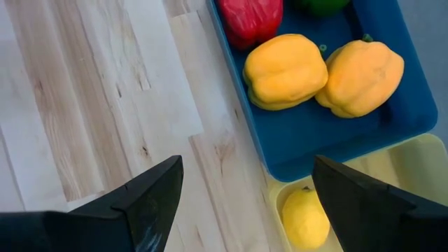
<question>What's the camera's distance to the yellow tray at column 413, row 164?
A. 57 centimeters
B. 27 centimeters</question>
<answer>B.</answer>
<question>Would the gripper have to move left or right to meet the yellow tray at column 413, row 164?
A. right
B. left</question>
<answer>A.</answer>
